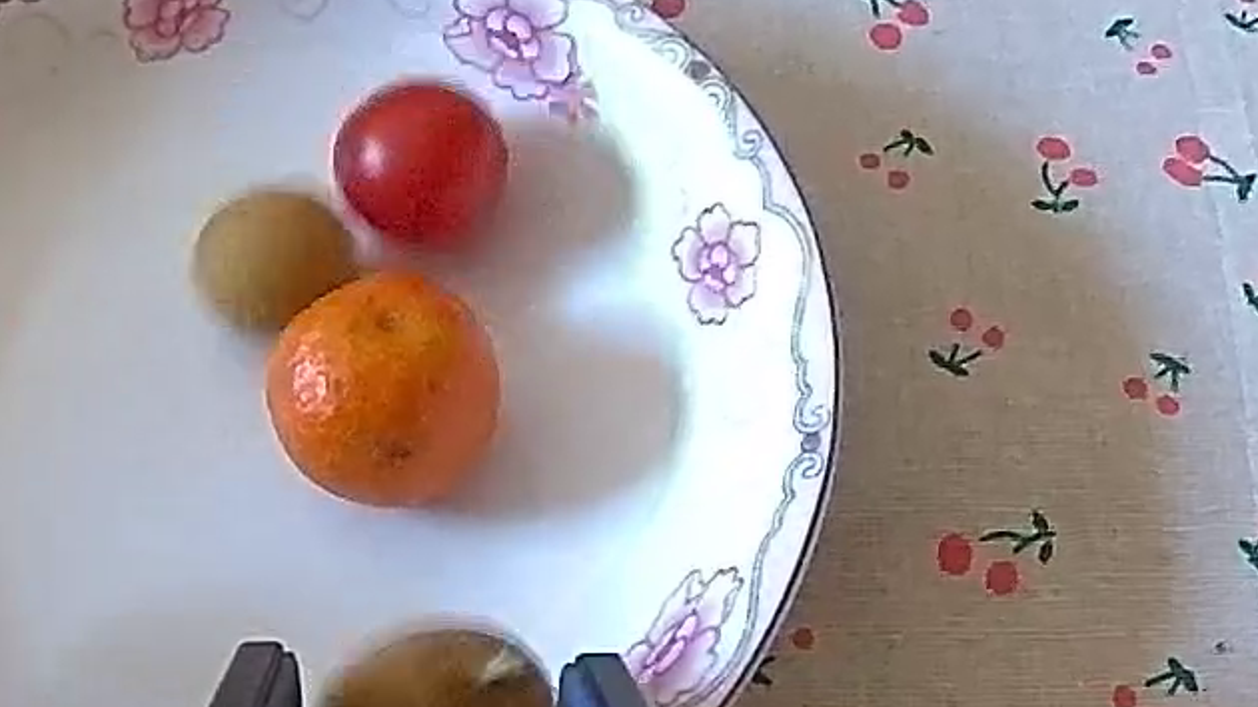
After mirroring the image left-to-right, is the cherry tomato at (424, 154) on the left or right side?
Right.

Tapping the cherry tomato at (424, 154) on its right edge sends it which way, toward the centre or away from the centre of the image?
Away from the centre.

